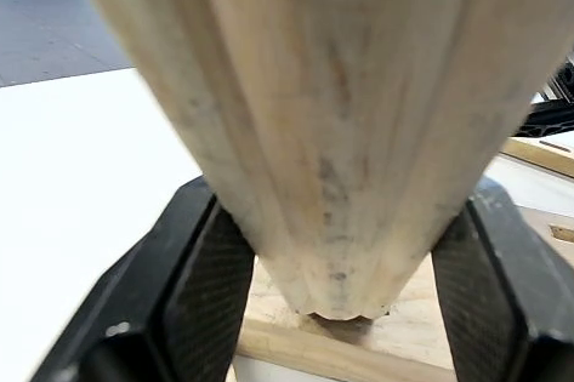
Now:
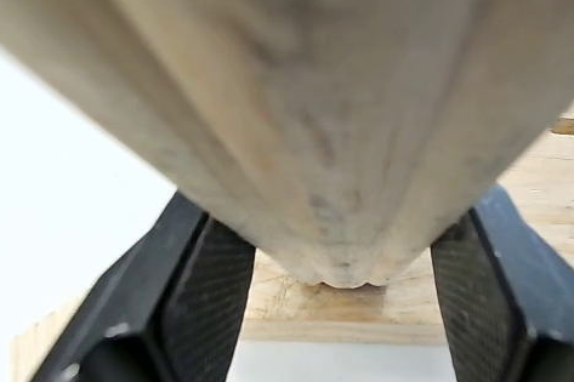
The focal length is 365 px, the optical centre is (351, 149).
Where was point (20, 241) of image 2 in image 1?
[123, 250]
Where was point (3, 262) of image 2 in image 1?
[109, 262]
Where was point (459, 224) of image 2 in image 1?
on the gripper
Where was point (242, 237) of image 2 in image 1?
on the gripper
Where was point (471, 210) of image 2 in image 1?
on the gripper
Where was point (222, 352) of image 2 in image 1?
on the gripper
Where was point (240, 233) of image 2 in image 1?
on the gripper
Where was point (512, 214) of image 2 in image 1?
on the gripper
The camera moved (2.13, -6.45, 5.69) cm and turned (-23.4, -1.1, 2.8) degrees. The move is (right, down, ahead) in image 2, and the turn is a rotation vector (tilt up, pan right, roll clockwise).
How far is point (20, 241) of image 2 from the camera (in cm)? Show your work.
Match in image 1: (123, 250)
Lens distortion: small
Corrected for the turn = (123, 250) rotated by (23.4, 1.1, -2.8) degrees = (141, 108)
Parallax in y = 108 - 241 = -133 px
Pixels from centre = 108 - 149 = -41 px
Depth = (focal length * move down - pixels from centre * move ahead) / parallax = (365 * (-6.45) - (-41) * 5.69) / (-133) = (-2354.25 - (-233.29)) / (-133) = -2120.96 / (-133) = 15.9 cm
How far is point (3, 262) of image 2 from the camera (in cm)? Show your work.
Match in image 1: (109, 262)
Lens distortion: small
Corrected for the turn = (109, 262) rotated by (23.4, 1.1, -2.8) degrees = (131, 120)
Parallax in y = 120 - 262 = -142 px
Pixels from centre = 120 - 149 = -29 px
Depth = (focal length * move down - pixels from centre * move ahead) / parallax = (365 * (-6.45) - (-29) * 5.69) / (-142) = (-2354.25 - (-165.01)) / (-142) = -2189.24 / (-142) = 15.4 cm
